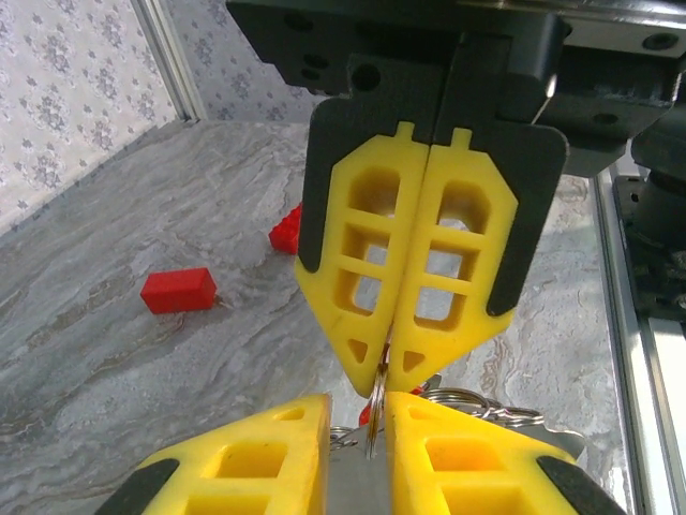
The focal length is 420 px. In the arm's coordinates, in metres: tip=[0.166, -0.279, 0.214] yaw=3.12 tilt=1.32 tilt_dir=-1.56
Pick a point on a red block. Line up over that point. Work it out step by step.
Red block: at (179, 290)
Where the gripper would land: below the image
Error right in the image ≈ -0.187 m
Error up in the image ≈ 0.230 m
Image right, in the arm's axes = (cos(yaw), sin(yaw)) = (cos(3.12), sin(3.12)) = (-1.000, 0.022)
Image up, in the arm's axes = (-sin(yaw), cos(yaw)) = (-0.022, -1.000)
Move = error right · image right + error up · image up = -0.187 · (-1.000, 0.022) + 0.230 · (-0.022, -1.000) = (0.182, -0.234) m
Target = tip + move = (0.166, -0.279) + (0.182, -0.234) = (0.348, -0.513) m
Length of the move = √(0.182² + (-0.234)²) = 0.296 m
Lined up to begin with (within 0.02 m)? 0.296 ≥ 0.02, so no
